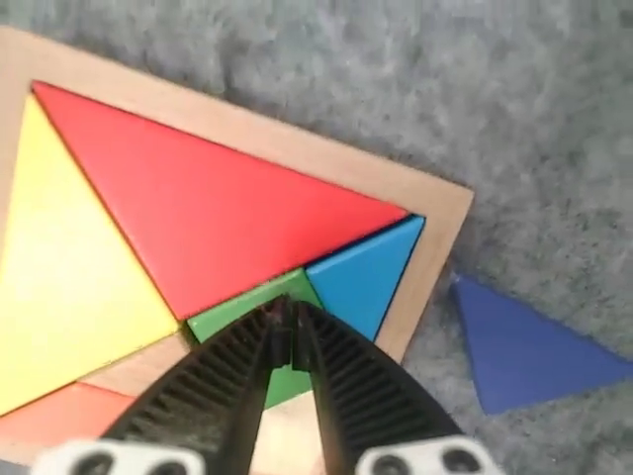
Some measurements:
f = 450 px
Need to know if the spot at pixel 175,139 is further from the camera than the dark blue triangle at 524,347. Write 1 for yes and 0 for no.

0

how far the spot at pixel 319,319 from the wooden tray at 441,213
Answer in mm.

42 mm

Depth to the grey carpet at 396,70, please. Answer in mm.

114 mm

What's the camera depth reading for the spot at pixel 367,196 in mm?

115 mm

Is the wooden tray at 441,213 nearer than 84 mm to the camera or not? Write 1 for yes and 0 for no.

0

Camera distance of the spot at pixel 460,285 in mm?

126 mm

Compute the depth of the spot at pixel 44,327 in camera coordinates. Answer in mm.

122 mm

